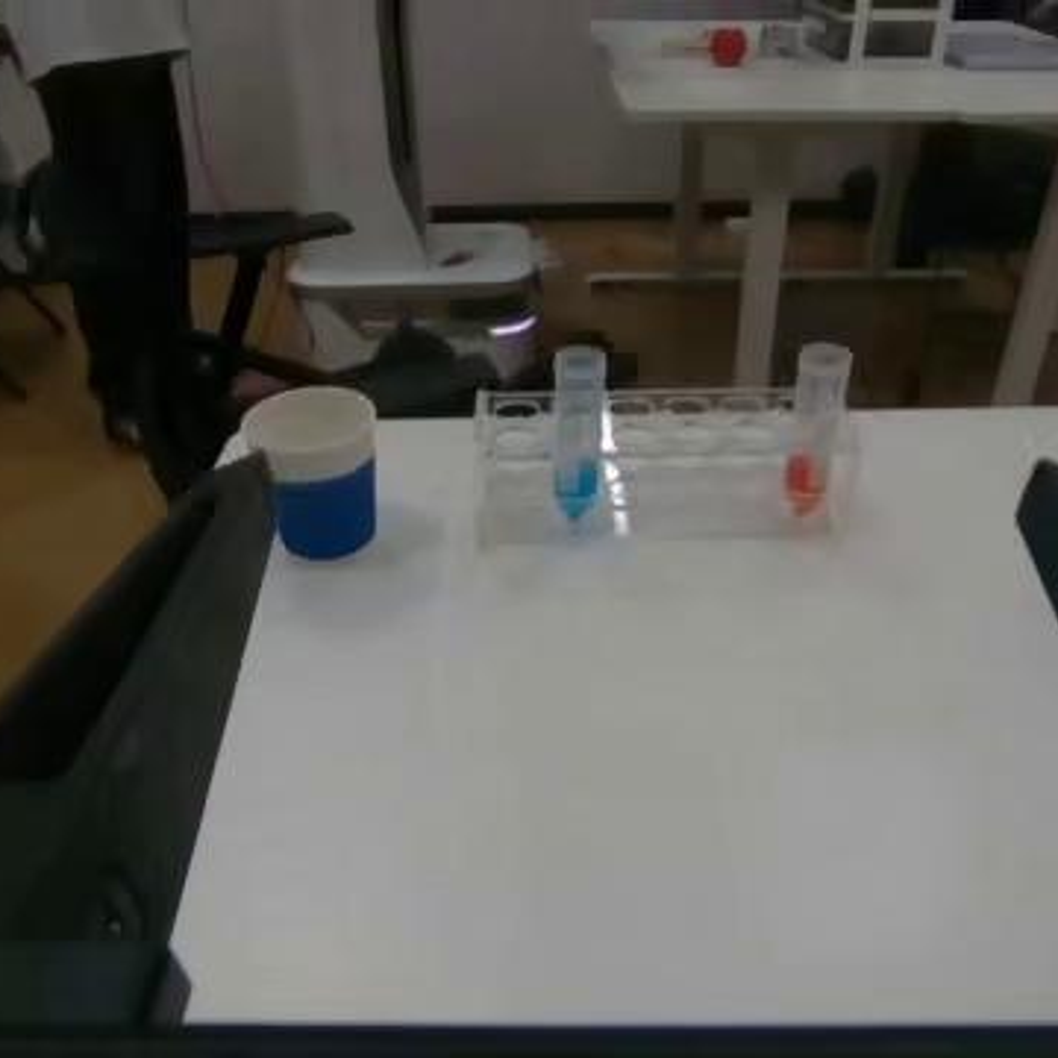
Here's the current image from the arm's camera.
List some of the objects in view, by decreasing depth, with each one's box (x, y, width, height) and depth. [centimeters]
1. red apple: [711, 29, 38, 39], 198.3 cm
2. white mobile robot base: [282, 0, 256, 379], 193.8 cm
3. blue and white cup: [244, 388, 132, 173], 58.5 cm
4. tube with blue liquid: [553, 347, 55, 179], 55.3 cm
5. tube with red liquid: [785, 344, 67, 176], 55.0 cm

